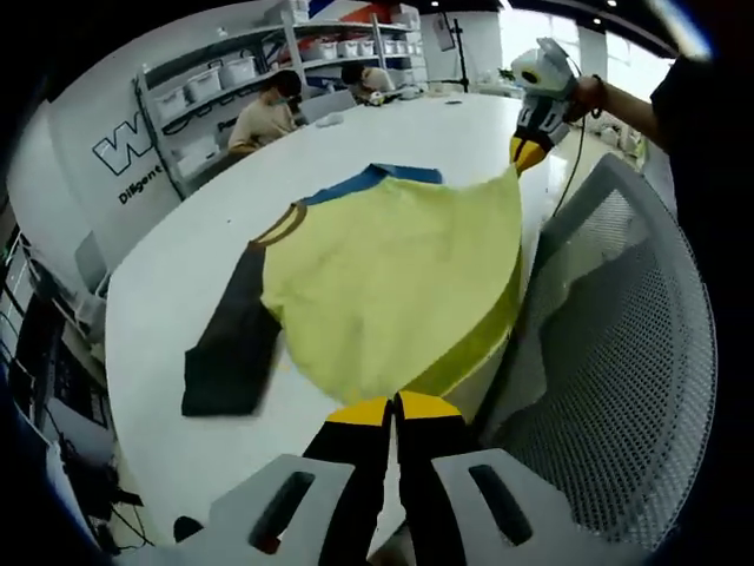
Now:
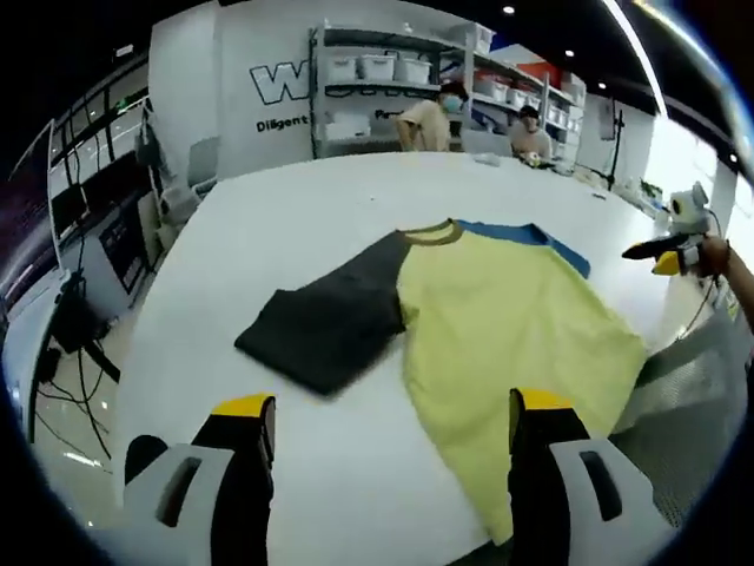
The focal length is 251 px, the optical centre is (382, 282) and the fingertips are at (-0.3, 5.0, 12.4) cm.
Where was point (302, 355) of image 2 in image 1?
[223, 392]
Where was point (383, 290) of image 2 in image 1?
[254, 304]
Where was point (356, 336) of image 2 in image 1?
[253, 353]
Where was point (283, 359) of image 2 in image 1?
[215, 403]
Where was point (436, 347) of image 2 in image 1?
[307, 326]
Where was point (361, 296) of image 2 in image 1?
[240, 319]
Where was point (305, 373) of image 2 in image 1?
[233, 404]
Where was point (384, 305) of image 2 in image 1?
[258, 316]
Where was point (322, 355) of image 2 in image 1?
[236, 383]
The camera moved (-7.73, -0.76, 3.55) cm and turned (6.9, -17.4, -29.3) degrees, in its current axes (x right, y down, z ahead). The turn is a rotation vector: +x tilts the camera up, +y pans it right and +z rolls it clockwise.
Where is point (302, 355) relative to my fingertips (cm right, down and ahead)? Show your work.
Same point in image 1: (223, 392)
Lens distortion: too large to triangulate
Estimated depth ~ 22.5 cm
Right of the camera ~ -7.7 cm
Down from the camera ~ 6.9 cm
From the fingertips = (right, down, depth) - fingertips = (-7.7, 6.9, 22.5) - (-0.3, 5.0, 12.4) = (-7.4, 1.9, 10.1) cm
Between the fingers? no
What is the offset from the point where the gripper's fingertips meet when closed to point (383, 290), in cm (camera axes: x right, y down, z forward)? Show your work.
Same point in image 1: (254, 304)
Lens distortion: too large to triangulate
Estimated depth ~ 29.2 cm
Right of the camera = (x - centre x) * depth / focal length = (383 - 382) * 29.2 / 251 = 0.1 cm
Down from the camera = (y - centre y) * depth / focal length = (290 - 282) * 29.2 / 251 = 0.9 cm
From the fingertips = (right, down, depth) - fingertips = (0.1, 0.9, 29.2) - (-0.3, 5.0, 12.4) = (0.4, -4.1, 16.8) cm
Between the fingers? no
